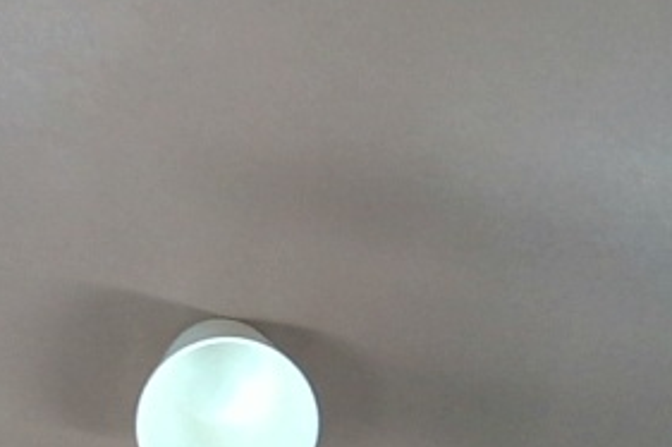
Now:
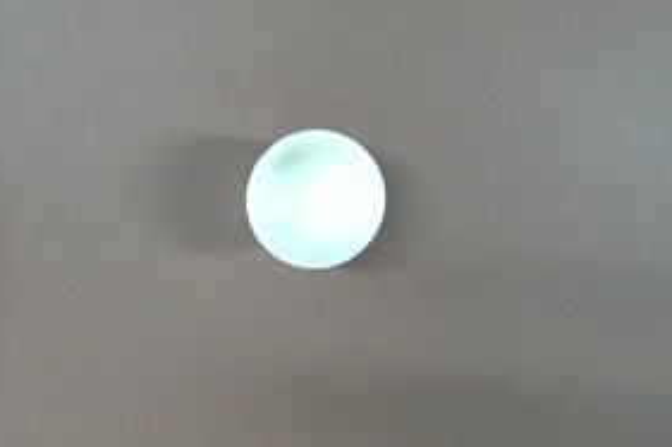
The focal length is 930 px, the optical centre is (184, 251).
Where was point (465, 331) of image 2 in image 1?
out of view
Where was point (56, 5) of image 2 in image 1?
out of view
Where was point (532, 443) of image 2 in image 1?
out of view
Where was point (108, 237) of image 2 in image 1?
out of view
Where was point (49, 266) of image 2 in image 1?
out of view
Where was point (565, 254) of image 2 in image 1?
out of view
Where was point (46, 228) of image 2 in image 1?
out of view
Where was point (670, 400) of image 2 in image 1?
out of view
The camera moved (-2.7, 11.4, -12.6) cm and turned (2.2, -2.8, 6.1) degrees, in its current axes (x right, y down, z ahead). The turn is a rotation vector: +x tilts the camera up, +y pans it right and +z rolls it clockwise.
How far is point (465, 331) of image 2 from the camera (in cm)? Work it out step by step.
Same point in image 1: out of view, so can't triangulate
Estimated depth ≈ 60.5 cm
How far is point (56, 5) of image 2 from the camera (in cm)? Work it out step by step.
Same point in image 1: out of view, so can't triangulate
Estimated depth ≈ 58.8 cm
